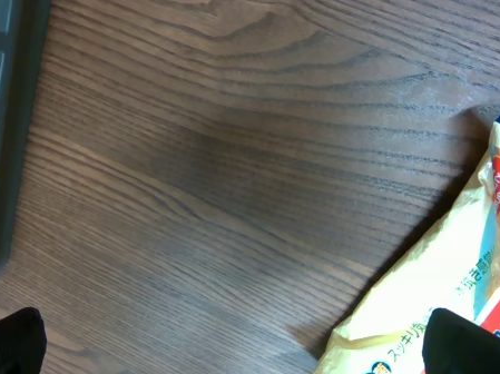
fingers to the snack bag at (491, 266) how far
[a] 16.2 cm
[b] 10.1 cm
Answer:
[a] 16.2 cm
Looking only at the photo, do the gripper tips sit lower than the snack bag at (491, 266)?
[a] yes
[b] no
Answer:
[a] yes
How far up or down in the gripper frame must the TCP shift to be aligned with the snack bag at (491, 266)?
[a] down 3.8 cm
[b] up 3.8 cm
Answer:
[a] down 3.8 cm
